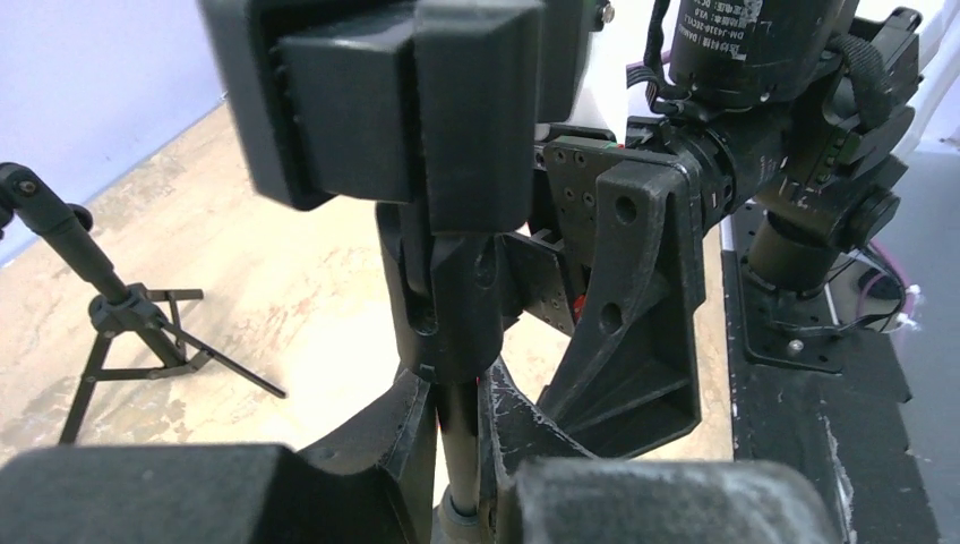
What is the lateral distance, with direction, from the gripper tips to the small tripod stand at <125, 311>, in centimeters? 23.6 cm left
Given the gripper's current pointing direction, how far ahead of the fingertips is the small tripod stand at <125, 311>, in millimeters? 120 mm
